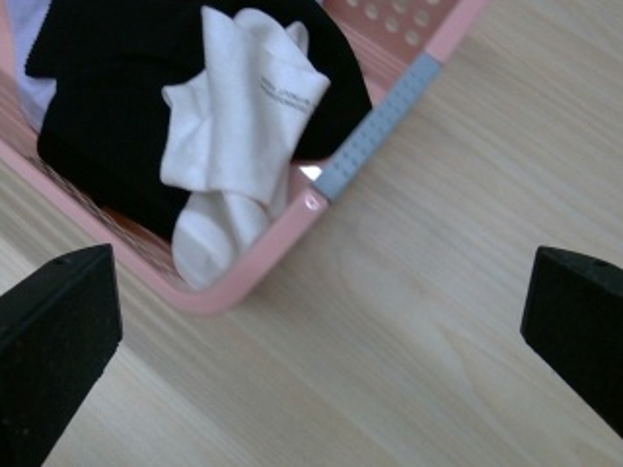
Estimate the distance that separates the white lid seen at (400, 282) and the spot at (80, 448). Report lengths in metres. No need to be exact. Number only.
White lid not visible

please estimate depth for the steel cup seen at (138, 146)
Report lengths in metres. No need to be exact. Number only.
Not found

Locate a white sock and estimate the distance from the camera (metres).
(248, 137), 0.21 m

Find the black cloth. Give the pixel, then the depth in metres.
(109, 107), 0.22 m

